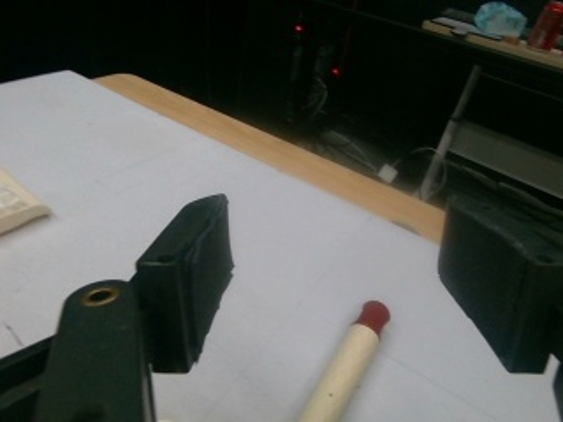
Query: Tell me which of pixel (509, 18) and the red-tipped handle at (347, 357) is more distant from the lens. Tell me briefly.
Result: Pixel (509, 18) lies farther out.
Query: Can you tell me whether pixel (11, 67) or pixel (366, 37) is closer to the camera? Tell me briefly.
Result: That's pixel (11, 67).
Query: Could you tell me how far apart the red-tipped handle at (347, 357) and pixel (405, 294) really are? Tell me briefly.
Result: That's roughly 4.1 inches.
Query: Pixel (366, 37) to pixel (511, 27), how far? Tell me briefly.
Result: 33.4 inches or so.
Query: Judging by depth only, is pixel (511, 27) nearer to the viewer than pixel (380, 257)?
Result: no
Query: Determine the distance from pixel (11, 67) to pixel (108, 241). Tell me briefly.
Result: Best guess: 41.5 inches.
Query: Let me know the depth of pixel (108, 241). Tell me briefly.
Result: Close to 12.8 inches.
